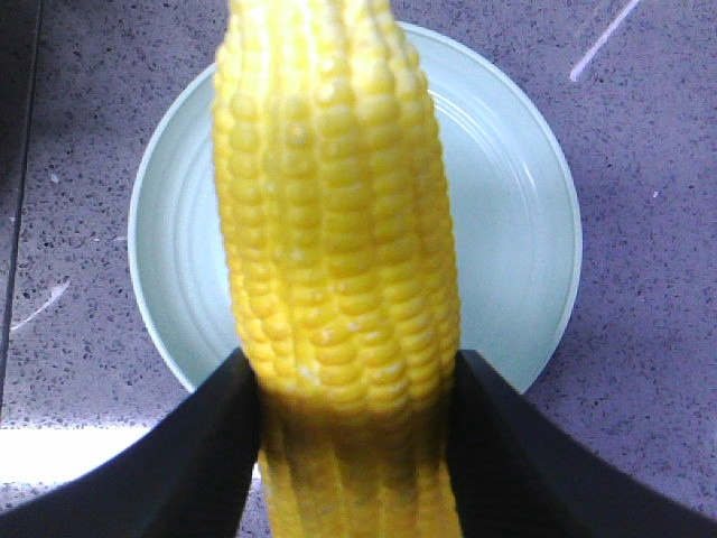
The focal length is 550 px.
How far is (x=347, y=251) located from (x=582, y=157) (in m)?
0.233

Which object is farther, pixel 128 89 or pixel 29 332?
pixel 128 89

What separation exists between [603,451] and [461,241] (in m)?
0.119

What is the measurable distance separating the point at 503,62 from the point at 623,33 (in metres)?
0.070

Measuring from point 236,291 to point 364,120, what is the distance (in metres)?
0.041

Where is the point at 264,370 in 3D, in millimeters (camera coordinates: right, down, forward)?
(-17, 22, 104)

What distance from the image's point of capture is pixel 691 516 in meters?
0.065

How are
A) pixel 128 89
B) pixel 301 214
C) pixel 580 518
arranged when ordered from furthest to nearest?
pixel 128 89 > pixel 301 214 > pixel 580 518

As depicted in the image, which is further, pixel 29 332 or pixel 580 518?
pixel 29 332

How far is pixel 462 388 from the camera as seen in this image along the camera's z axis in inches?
4.05

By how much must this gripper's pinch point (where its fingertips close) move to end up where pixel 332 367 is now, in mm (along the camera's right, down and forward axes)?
(-5, -9, -21)

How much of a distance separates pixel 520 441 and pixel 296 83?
6.3cm

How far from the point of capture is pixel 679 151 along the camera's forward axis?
0.294 m

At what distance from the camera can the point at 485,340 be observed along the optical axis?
0.257 metres

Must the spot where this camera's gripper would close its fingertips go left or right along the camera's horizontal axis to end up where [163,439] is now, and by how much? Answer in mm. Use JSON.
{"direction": "left", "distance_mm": 28}

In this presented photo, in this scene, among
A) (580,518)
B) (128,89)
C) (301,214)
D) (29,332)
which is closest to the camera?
(580,518)

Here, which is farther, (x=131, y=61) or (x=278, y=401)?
(x=131, y=61)

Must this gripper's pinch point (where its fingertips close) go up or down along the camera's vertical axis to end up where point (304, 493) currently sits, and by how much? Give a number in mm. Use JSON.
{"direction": "down", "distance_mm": 18}

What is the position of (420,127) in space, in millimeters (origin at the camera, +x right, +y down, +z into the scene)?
(10, -21, 94)

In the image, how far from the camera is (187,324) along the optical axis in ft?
0.798

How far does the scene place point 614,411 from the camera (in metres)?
0.269

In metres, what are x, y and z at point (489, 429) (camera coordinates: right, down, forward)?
(0.020, 0.028, 0.088)

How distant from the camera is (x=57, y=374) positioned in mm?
251

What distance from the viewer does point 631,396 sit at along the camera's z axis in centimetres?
27.1

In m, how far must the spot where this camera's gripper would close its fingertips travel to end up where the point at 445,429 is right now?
0.020

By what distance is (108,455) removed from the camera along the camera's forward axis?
247 millimetres
